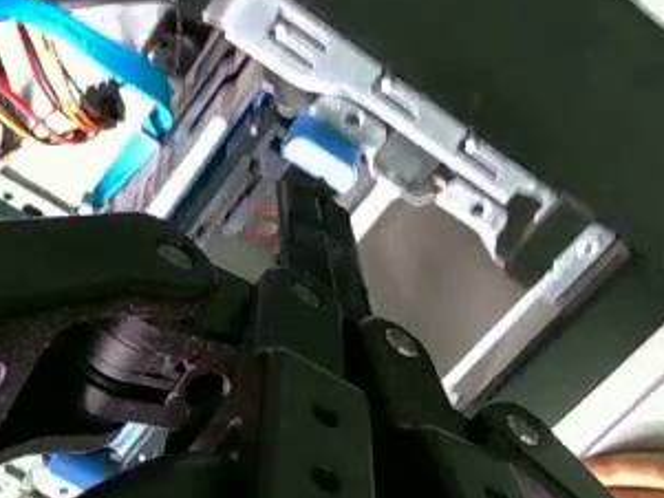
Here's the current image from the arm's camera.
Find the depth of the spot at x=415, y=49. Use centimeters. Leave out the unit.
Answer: 17
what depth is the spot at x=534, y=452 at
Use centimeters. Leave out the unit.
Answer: 12
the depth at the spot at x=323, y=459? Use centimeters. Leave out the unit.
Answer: 9
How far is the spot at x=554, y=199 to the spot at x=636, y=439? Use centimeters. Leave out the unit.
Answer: 30
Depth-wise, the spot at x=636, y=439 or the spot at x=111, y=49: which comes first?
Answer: spot at x=111, y=49
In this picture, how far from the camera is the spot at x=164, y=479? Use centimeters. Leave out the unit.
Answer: 8
